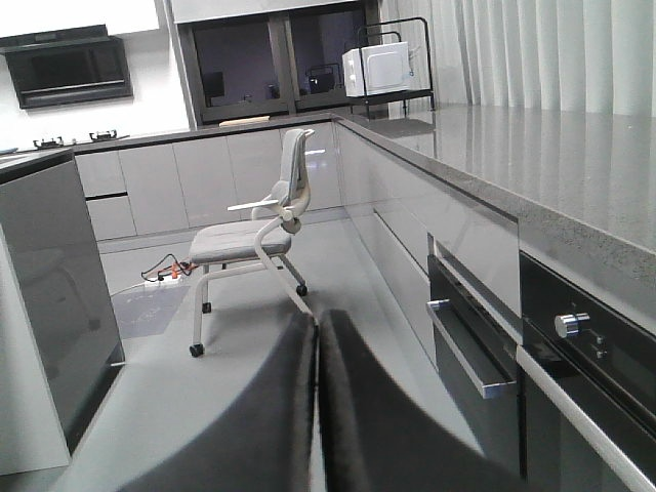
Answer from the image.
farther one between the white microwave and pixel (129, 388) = the white microwave
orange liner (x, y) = not in the image
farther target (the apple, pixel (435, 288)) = not in view
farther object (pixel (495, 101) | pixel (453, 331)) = pixel (495, 101)
